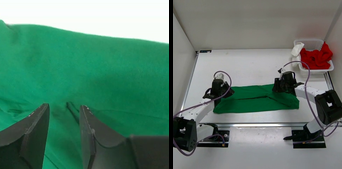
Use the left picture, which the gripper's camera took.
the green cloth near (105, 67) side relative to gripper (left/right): Right
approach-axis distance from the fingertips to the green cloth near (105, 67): 1.0 in
